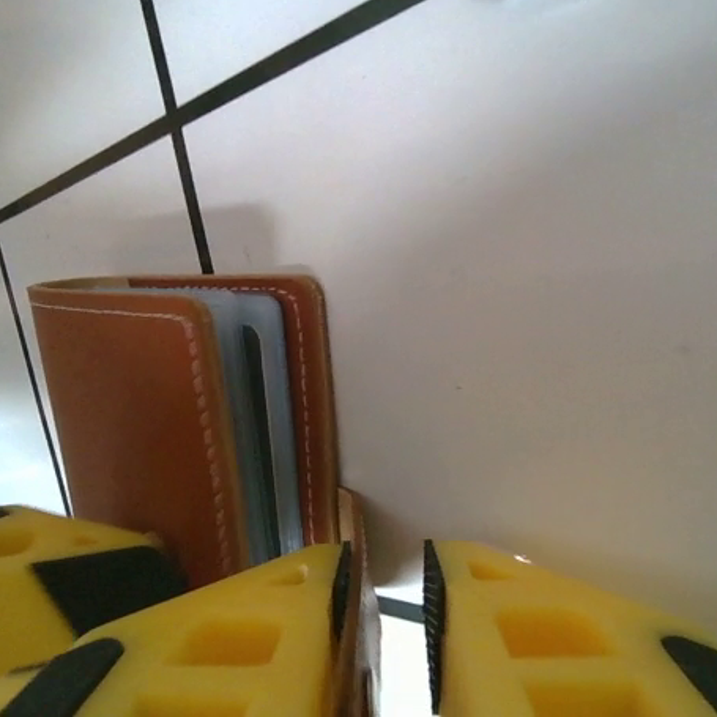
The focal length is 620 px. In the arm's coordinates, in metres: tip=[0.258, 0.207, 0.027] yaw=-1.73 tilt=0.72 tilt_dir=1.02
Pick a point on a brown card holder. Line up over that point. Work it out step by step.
Brown card holder: at (131, 366)
Going straight down, the gripper lands at: (444, 534)
Offset right in the picture ≈ -0.051 m
Offset up in the picture ≈ 0.026 m
Picture right, in the arm's axes = (cos(yaw), sin(yaw)) = (cos(-1.73), sin(-1.73)) = (-0.159, -0.987)
Picture up, in the arm's axes = (-sin(yaw), cos(yaw)) = (0.987, -0.159)
Move = offset right · picture right + offset up · picture up = -0.051 · (-0.159, -0.987) + 0.026 · (0.987, -0.159) = (0.034, 0.046) m
Target = tip + move = (0.258, 0.207) + (0.034, 0.046) = (0.292, 0.253) m
Length of the move = √(0.034² + 0.046²) = 0.057 m
Lined up before the move (within 0.02 m)? 0.057 ≥ 0.02, so no
